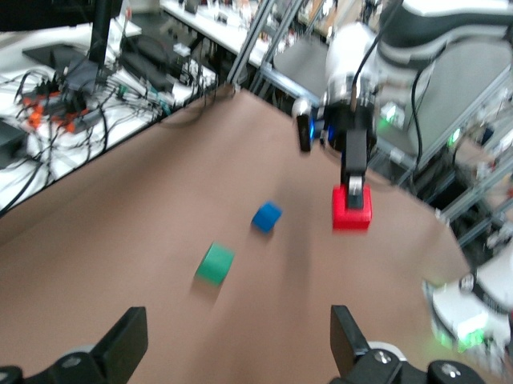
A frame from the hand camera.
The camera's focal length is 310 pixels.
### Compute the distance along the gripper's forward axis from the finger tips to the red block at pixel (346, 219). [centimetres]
Looks like 25.1 cm.

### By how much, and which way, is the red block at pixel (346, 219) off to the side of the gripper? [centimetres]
Looks like 12.7 cm right.

